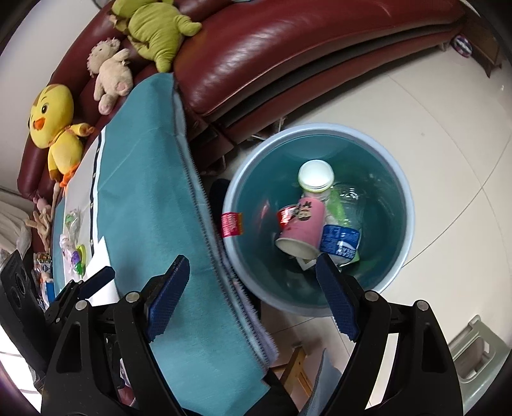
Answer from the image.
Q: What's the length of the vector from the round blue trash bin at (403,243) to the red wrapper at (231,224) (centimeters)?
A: 20.8 cm
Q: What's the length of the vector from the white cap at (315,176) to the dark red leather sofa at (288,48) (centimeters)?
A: 36.3 cm
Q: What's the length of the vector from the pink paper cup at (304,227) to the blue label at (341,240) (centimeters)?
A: 6.2 cm
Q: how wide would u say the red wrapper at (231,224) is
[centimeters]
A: 2.7 cm
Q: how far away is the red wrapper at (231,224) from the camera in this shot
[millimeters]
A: 249 mm
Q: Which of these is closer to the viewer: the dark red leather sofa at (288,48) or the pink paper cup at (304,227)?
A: The pink paper cup
